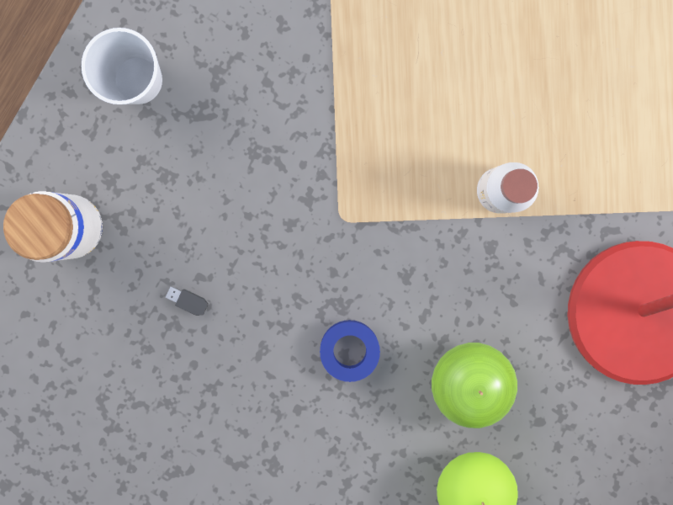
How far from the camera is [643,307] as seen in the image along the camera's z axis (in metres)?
0.927

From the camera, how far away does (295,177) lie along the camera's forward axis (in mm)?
954

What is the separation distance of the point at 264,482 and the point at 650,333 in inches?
15.85

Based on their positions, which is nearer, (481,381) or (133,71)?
(481,381)

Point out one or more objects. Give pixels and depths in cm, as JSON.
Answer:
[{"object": "bottle", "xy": [507, 188], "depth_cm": 84.7}]

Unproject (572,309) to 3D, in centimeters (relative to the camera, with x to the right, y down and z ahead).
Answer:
(22.8, 5.5, 94.2)

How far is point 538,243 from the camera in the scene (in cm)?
95.6

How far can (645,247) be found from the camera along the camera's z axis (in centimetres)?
93.8

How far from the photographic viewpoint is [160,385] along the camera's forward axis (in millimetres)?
959

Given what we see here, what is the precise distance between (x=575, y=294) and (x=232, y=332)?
0.335 meters

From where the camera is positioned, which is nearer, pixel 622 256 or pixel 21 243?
pixel 21 243

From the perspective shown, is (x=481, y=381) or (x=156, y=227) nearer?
(x=481, y=381)

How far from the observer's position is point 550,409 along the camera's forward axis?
0.960 m

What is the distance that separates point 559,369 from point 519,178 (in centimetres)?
21.9

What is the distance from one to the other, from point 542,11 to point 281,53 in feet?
0.841

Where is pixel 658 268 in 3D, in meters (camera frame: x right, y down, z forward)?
(0.309, 0.015, 0.939)

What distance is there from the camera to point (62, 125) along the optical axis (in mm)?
952

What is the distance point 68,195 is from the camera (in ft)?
2.942
